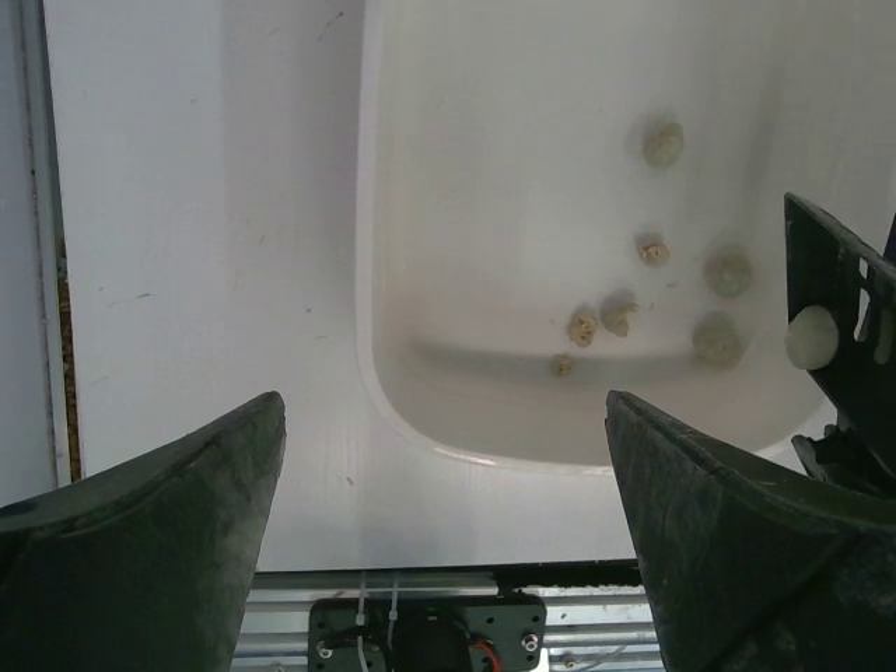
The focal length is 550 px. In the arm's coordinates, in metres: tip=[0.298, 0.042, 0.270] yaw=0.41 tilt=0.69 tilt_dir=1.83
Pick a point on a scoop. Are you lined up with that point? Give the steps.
Scoop: pixel (842, 322)
Where the gripper would land, going straight down: (406, 295)
Error right in the picture ≈ 0.163 m
Error up in the picture ≈ 0.010 m (measured in the arm's xy plane; from this camera angle, the point appears below the landing spot)
Picture right, in the arm's axes = (cos(yaw), sin(yaw)) = (cos(0.41), sin(0.41)) = (0.917, 0.399)
Picture up, in the arm's axes = (-sin(yaw), cos(yaw)) = (-0.399, 0.917)
Move = error right × picture right + error up × picture up = 0.163 × (0.917, 0.399) + 0.010 × (-0.399, 0.917) = (0.145, 0.074) m
Goal = tip + move = (0.298, 0.042) + (0.145, 0.074) = (0.443, 0.116) m
Distance to move = √(0.145² + 0.074²) = 0.163 m
Lined up (within 0.02 m)? 0.163 ≥ 0.02, so no
